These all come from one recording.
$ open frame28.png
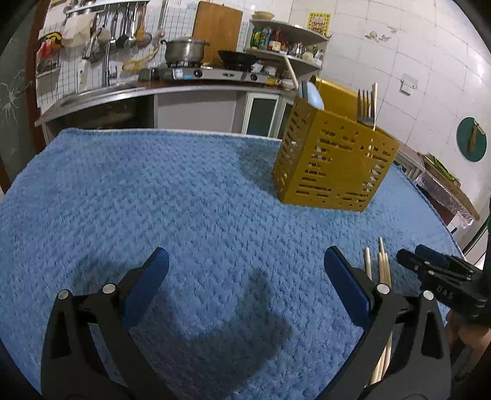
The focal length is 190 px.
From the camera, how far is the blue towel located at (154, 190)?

8.4 inches

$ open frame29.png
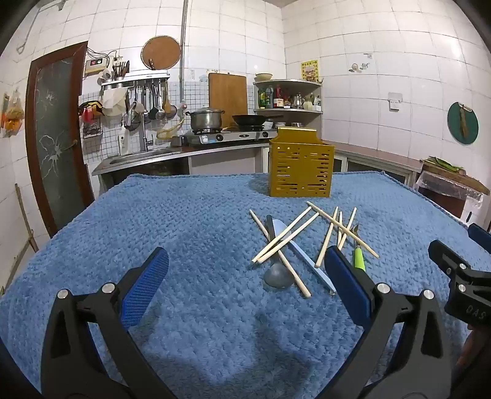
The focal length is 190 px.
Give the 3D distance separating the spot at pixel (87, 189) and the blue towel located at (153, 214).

55.7 inches

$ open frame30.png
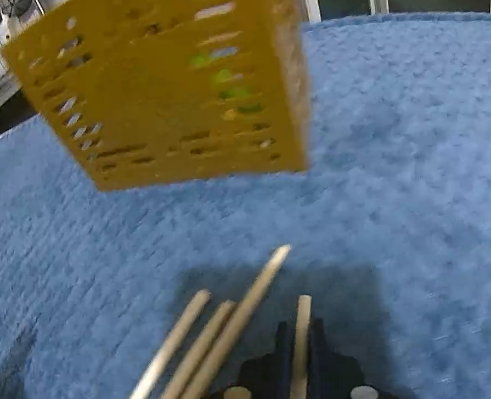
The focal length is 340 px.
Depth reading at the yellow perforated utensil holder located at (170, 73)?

5.8 inches

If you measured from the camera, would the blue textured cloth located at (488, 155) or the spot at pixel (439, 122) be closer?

The blue textured cloth located at (488, 155)

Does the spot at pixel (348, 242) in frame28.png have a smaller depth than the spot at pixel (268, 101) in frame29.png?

Yes

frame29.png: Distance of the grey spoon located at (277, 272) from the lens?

8.6 inches

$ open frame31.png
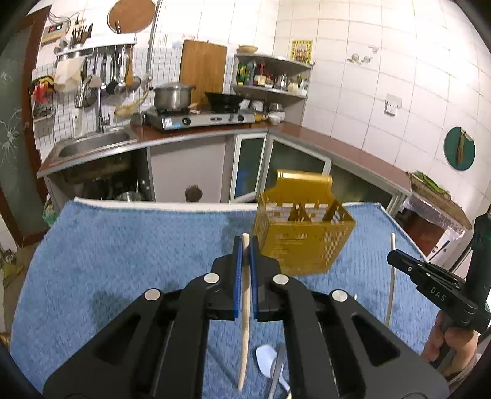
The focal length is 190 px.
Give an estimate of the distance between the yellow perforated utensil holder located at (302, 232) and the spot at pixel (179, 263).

8.5 inches

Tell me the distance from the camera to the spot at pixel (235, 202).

61.0 inches

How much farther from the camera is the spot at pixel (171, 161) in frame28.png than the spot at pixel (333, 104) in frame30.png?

2.3 inches

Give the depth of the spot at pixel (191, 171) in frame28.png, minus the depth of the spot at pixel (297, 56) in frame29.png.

-60.6 inches

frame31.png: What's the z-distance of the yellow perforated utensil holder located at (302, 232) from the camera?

10.1 inches

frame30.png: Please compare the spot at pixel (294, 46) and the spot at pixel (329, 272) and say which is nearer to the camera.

The spot at pixel (329, 272)

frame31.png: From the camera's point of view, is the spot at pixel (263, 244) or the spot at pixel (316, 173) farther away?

The spot at pixel (316, 173)

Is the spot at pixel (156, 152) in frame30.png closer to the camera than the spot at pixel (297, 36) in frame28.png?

Yes

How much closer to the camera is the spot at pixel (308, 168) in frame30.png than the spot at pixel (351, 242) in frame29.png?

3.6 inches

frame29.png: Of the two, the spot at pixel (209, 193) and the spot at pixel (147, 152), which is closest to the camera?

The spot at pixel (209, 193)

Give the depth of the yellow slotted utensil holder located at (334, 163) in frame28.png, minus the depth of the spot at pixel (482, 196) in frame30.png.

2.9 inches

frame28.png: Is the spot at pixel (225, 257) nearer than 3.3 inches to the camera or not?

No

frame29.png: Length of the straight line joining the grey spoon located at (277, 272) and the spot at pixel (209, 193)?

11.8 inches

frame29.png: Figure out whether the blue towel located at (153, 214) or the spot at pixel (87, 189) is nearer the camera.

The blue towel located at (153, 214)

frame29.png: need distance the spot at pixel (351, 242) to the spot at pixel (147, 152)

55.6 inches

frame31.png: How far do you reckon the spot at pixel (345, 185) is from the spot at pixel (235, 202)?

34.0 inches

